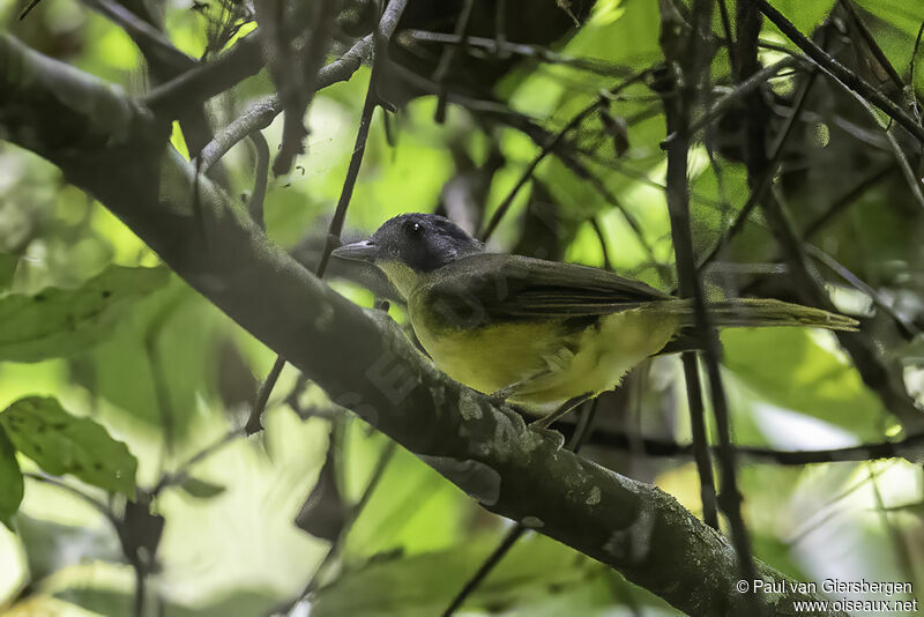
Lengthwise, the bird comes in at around 200 millimeters.
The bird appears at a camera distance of 486 millimeters.
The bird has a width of 62 millimeters.
